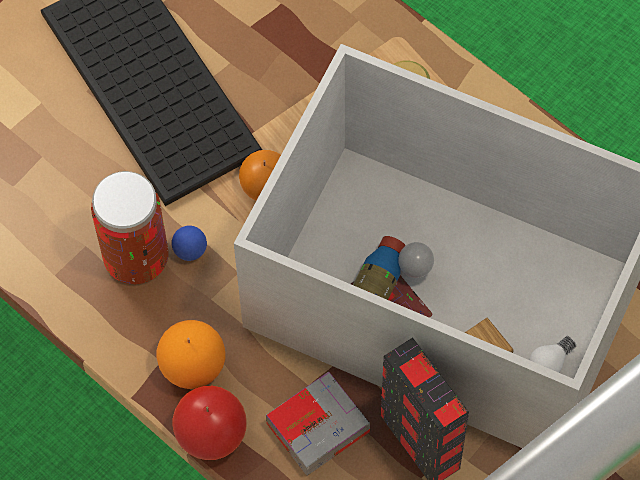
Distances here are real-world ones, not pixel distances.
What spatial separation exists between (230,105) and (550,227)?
0.399 metres

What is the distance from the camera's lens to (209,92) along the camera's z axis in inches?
97.10

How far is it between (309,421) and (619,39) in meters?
1.488

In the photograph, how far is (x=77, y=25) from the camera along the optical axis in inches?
98.83

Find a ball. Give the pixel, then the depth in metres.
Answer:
(416,259), 2.327 metres

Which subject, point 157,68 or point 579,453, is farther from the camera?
point 157,68

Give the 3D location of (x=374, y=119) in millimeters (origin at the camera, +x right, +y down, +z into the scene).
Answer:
(61, -134, 2354)

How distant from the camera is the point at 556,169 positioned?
2265 millimetres

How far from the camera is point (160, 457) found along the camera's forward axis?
3.258 meters

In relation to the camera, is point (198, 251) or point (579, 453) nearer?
point (579, 453)

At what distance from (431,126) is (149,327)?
386 mm

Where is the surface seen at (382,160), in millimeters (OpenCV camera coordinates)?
(72, -92, 2433)

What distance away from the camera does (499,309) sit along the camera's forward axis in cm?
236.1

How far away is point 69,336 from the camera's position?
2.355m

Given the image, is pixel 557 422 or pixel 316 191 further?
pixel 316 191

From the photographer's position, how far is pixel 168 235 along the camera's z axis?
240.7cm

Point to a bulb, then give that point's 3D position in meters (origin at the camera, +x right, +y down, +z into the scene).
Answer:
(553, 354), at (0.254, 0.125, 2.299)

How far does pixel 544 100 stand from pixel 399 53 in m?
1.051

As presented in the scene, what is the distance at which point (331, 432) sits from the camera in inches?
89.50
